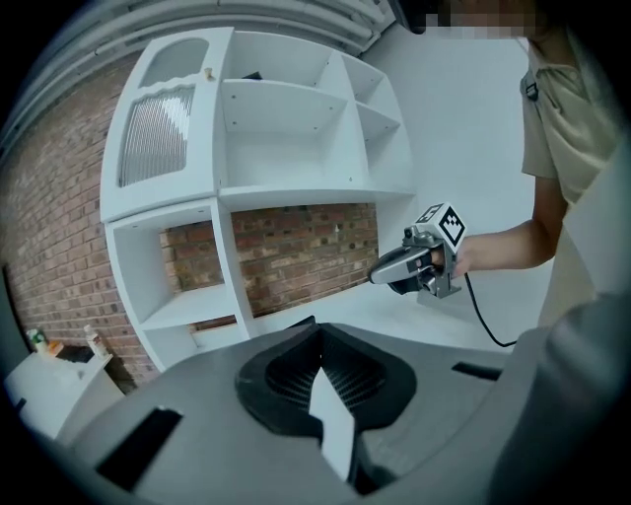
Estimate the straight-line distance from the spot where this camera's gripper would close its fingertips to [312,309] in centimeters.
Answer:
58.7

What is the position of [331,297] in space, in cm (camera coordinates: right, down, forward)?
(7.9, 23.7, 72.5)

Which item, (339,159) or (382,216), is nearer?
(339,159)

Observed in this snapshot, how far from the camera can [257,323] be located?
1.873ft

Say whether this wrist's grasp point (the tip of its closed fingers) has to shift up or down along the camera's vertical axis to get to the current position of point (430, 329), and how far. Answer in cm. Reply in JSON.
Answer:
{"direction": "down", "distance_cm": 24.9}

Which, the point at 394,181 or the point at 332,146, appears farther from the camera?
the point at 394,181

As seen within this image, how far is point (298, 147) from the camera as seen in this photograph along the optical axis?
22.09 inches

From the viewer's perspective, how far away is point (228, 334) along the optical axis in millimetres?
508

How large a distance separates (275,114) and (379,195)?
486mm

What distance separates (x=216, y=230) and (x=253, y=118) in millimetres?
442

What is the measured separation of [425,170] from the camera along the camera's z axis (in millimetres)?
485

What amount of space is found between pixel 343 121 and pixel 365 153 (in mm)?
156

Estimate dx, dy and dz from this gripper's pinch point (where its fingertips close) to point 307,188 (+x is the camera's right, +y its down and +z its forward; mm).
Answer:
(-30, -204, 235)

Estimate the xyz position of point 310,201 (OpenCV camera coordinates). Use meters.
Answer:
(-0.023, -0.186, 0.549)

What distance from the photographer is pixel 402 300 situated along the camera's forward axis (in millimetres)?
657

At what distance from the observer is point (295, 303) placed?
28.78 inches

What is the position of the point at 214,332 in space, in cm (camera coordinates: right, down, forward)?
(-41.7, 34.0, 49.4)

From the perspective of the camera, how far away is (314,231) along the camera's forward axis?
0.730 meters

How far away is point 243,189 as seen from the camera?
28.8 cm

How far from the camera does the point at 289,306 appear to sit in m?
0.719

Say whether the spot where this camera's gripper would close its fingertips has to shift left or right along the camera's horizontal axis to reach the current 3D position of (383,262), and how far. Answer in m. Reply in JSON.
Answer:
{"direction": "right", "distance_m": 0.119}

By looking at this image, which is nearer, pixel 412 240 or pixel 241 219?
pixel 412 240

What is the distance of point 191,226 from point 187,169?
1.193ft

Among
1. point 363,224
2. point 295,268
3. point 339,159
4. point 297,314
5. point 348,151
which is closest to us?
point 348,151

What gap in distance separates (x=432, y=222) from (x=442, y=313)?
57.7 cm

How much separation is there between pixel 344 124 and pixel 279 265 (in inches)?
25.02

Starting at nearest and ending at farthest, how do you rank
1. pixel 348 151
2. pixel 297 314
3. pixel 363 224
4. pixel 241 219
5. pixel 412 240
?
pixel 412 240 → pixel 348 151 → pixel 241 219 → pixel 297 314 → pixel 363 224
